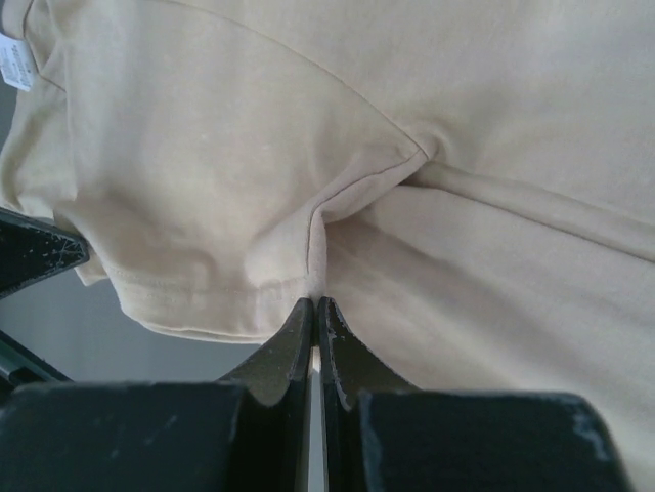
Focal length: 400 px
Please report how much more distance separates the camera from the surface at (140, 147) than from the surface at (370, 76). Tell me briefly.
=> By about 54 millimeters.
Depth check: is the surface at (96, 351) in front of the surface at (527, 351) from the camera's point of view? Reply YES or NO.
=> NO
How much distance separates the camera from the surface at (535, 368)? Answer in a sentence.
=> It's about 160 millimeters away.
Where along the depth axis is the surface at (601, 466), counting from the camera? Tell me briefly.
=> Somewhere near 30 millimeters.
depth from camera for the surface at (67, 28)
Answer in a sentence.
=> The camera is 221 millimeters from the surface at (67, 28).
